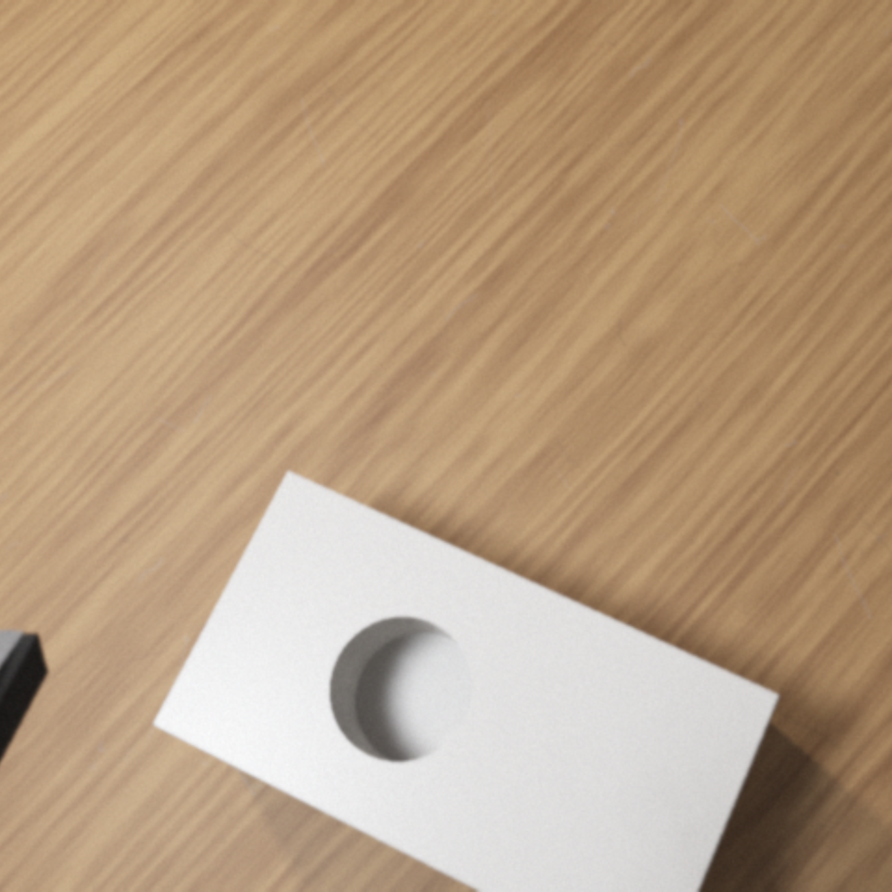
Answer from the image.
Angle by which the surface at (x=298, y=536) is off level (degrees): 0
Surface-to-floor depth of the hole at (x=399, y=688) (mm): 33
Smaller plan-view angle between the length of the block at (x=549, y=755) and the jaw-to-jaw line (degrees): 24
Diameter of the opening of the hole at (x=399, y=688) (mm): 38
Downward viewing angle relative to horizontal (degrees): 72
